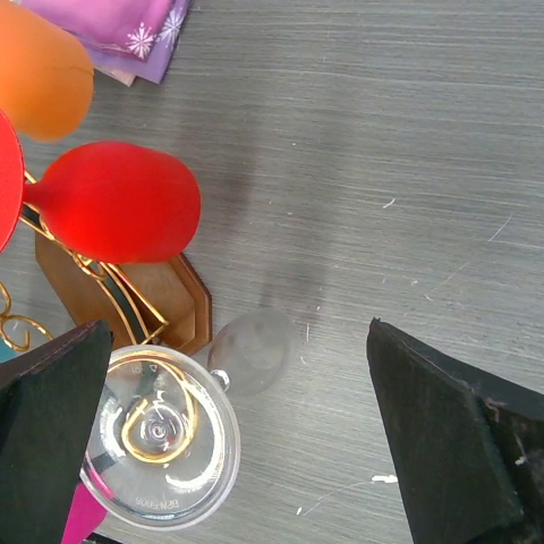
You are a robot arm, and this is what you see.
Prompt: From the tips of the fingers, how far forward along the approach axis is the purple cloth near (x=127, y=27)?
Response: 35.3 cm.

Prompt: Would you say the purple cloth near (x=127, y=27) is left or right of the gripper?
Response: Left.

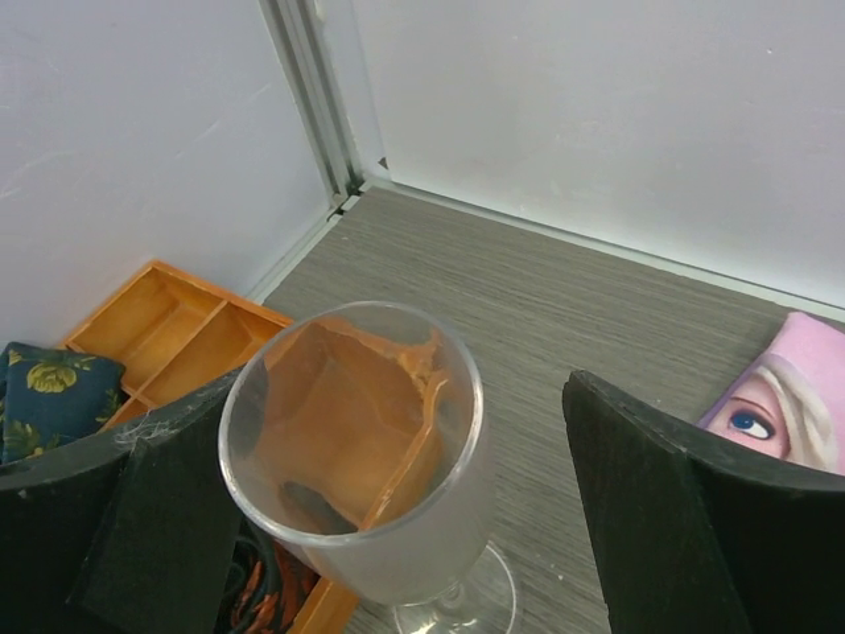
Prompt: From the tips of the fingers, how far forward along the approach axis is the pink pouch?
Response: 5.5 cm.

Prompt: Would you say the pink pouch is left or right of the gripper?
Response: Right.

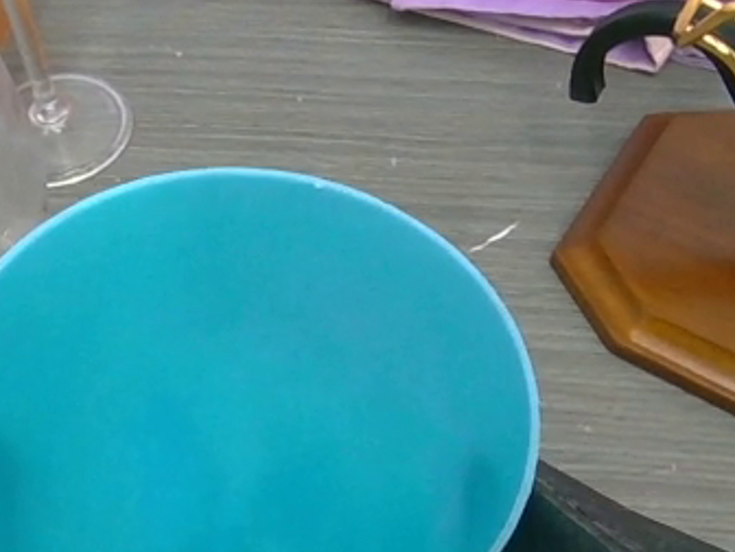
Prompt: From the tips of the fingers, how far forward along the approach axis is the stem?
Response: 25.2 cm.

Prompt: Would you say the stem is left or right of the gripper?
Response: Left.

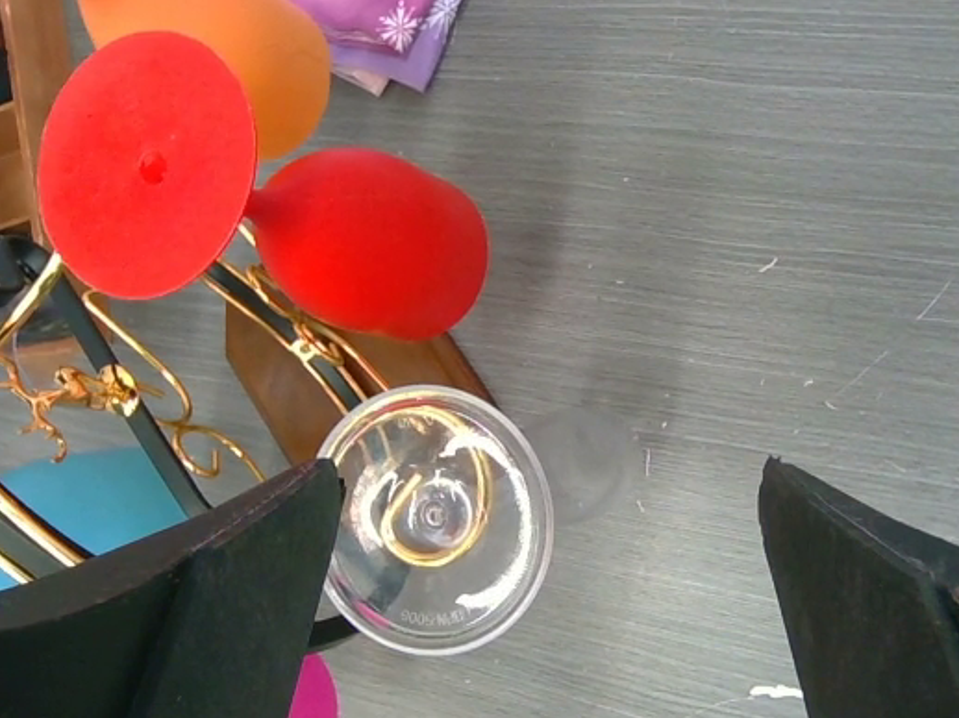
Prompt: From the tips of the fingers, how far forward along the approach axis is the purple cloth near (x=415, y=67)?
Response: 37.5 cm.

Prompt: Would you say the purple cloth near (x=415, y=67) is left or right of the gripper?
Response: Left.

